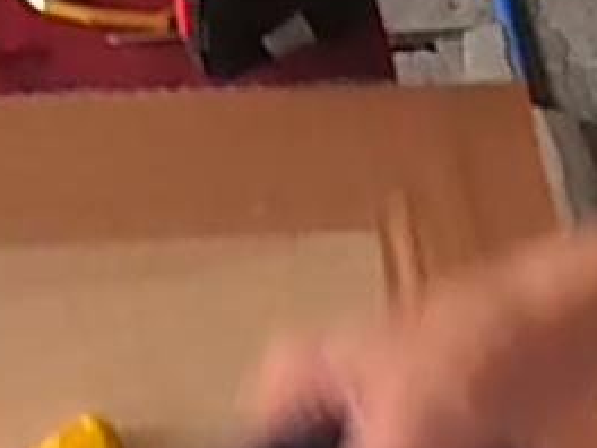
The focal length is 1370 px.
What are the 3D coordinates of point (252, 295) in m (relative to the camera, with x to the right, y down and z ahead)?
(-0.021, 0.032, 0.623)

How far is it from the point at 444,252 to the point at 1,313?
20.8 cm

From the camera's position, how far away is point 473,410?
1.298ft

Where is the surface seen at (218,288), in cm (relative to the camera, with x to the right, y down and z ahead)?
(-3.7, 2.9, 62.6)

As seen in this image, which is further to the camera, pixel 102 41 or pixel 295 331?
pixel 102 41

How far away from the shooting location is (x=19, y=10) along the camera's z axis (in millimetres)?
744

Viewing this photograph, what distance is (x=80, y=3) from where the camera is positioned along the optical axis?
29.10 inches

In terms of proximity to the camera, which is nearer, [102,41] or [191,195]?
[191,195]

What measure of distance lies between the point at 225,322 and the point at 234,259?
36 millimetres

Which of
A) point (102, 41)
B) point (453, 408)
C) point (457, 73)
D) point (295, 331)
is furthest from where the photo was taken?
point (457, 73)

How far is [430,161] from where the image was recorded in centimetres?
67.7

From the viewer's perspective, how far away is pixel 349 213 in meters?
0.659

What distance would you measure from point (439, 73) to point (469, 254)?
1.096 metres

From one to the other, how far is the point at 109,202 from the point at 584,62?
3.883 ft

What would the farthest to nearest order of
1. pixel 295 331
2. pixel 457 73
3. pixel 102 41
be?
pixel 457 73
pixel 102 41
pixel 295 331

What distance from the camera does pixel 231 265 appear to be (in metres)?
0.635

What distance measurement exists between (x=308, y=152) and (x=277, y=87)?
0.196 ft

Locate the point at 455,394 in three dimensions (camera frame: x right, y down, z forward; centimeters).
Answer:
(4.4, 4.8, 39.4)

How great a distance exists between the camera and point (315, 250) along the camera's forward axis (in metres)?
0.648

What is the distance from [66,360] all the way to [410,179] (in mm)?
188

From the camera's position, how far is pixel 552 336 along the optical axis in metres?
0.398

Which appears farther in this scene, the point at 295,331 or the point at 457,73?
the point at 457,73

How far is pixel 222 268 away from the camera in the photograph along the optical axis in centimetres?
63.3
